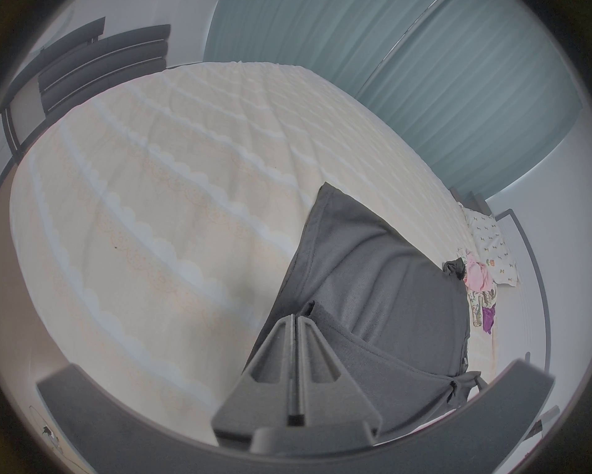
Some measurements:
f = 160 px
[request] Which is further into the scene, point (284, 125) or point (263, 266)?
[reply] Point (284, 125).
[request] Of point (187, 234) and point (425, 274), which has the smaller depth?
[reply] Point (187, 234).
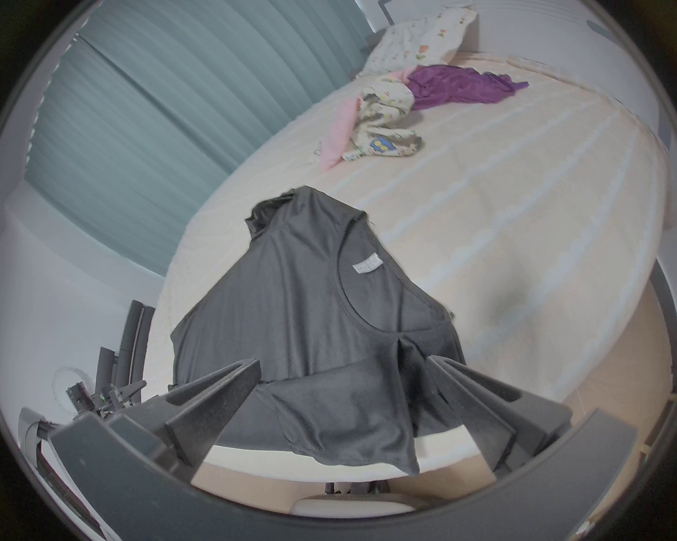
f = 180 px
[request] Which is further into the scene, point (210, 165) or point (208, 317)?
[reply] Point (210, 165).
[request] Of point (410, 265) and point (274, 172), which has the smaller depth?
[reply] Point (410, 265).
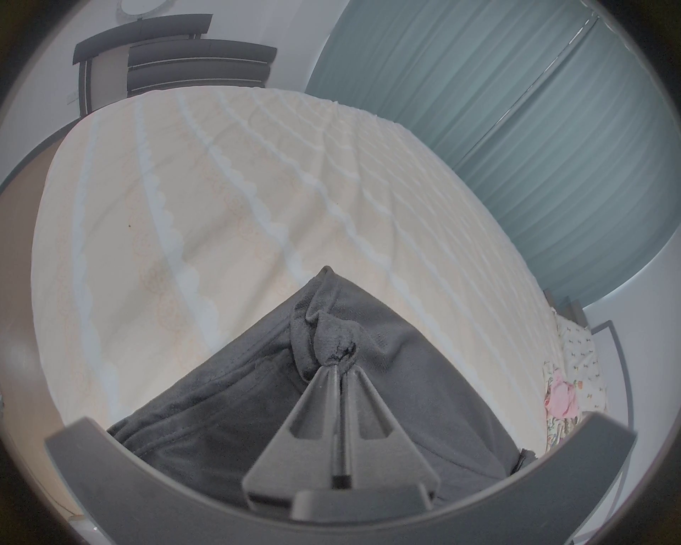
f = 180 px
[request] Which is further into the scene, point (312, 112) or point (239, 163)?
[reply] Point (312, 112).
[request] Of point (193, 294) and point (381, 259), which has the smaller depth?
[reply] Point (193, 294).
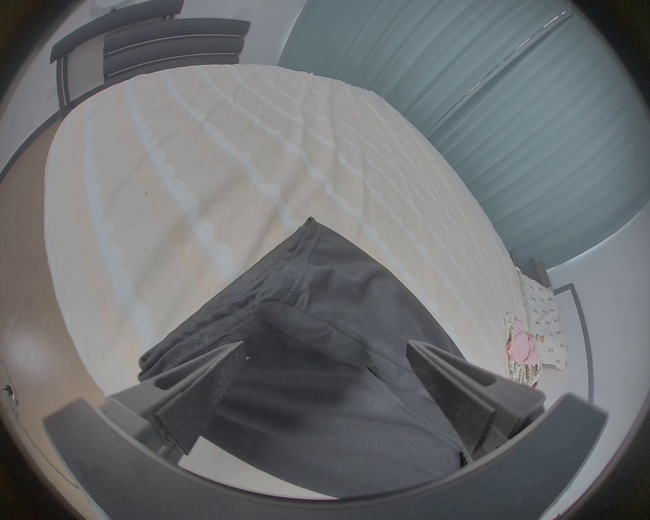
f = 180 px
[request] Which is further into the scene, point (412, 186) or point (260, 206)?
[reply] Point (412, 186).
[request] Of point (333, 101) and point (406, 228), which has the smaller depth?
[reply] Point (406, 228).
